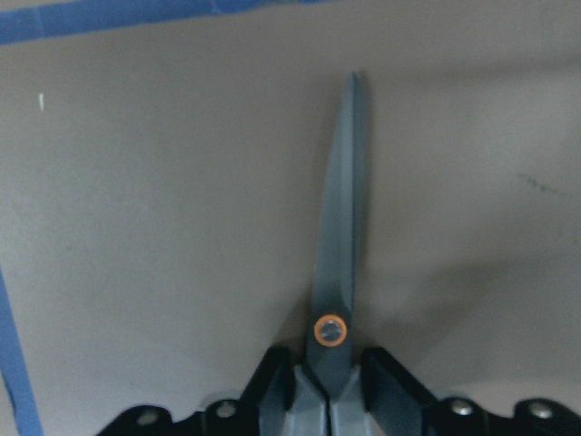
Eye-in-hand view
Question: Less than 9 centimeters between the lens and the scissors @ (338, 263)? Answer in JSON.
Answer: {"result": false}

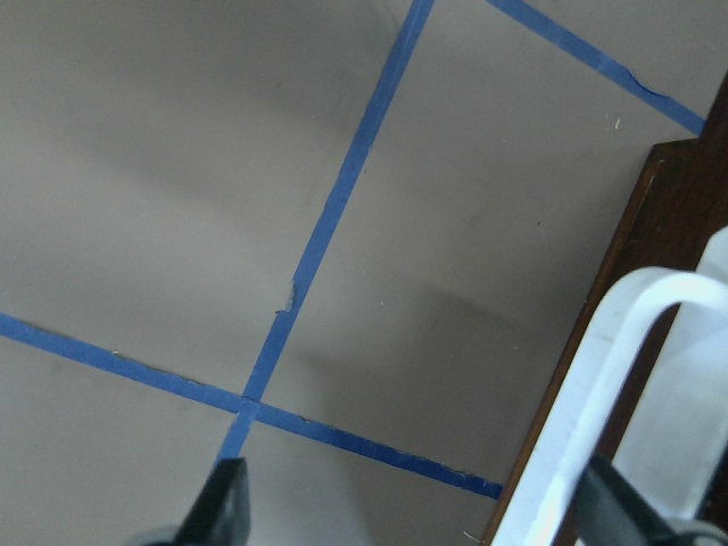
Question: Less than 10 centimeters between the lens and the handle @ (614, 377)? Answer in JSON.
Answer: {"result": false}

